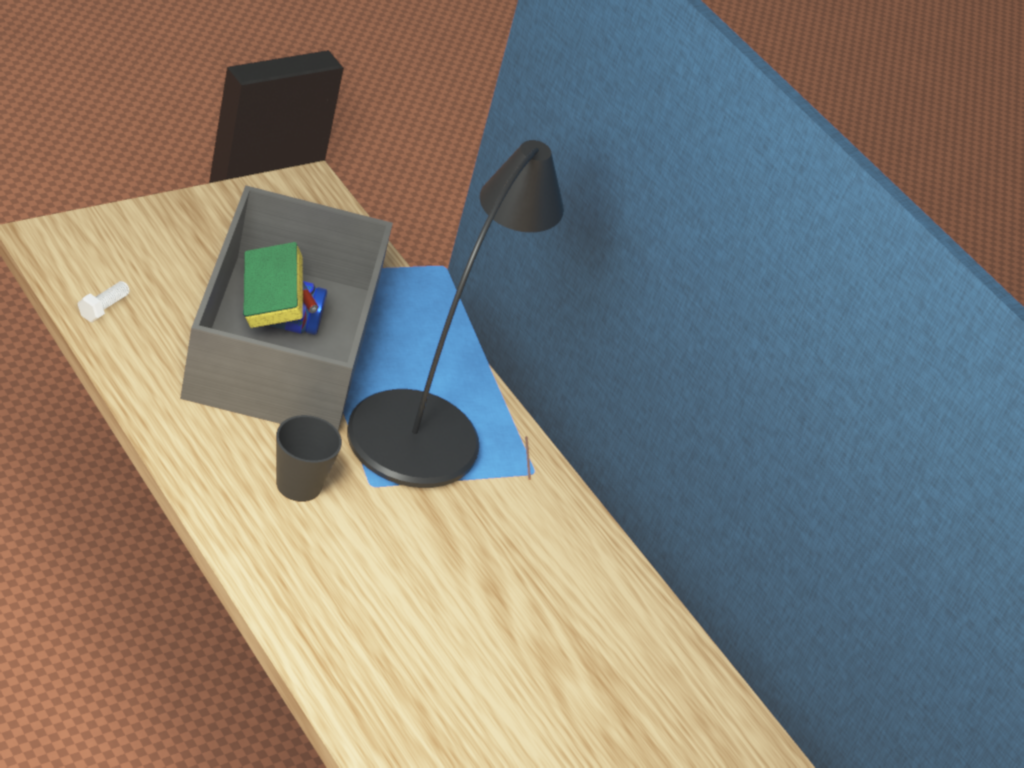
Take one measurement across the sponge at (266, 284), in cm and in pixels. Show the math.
Physical span: about 7.5 cm
Edge pixels: (244, 285), (301, 283)
Apparent span = sqrt((301 - 244)^2 + (285 - 283)^2) = 57 px
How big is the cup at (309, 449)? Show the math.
Physical span: about 10.2 cm
Edge pixels: (309, 415), (309, 500)
Apparent span = 500 - 415 = 85 px
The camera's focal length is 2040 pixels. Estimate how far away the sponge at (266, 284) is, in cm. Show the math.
Depth = focal length * physical span / apparent span = 2040 * 7.5 / 57 = 268.4 cm
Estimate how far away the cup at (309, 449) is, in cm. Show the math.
Depth = focal length * physical span / apparent span = 2040 * 10.2 / 85 = 244.8 cm
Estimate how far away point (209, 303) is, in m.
2.534
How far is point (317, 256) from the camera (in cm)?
274.3
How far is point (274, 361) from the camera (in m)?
2.483
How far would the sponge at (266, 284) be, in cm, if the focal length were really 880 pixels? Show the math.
Depth = focal length * physical span / apparent span = 880 * 7.5 / 57 = 115.8 cm
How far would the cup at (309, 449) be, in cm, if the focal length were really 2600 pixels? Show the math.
Depth = focal length * physical span / apparent span = 2600 * 10.2 / 85 = 312.0 cm
